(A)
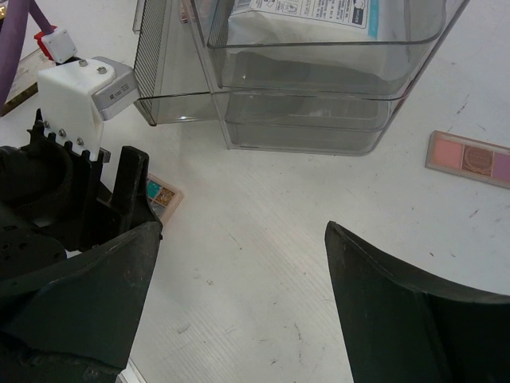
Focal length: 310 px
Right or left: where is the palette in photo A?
right
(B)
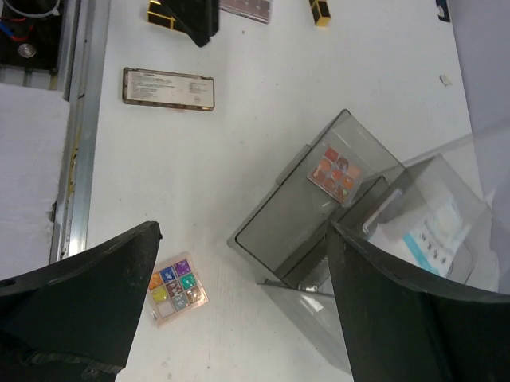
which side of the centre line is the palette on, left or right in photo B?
left
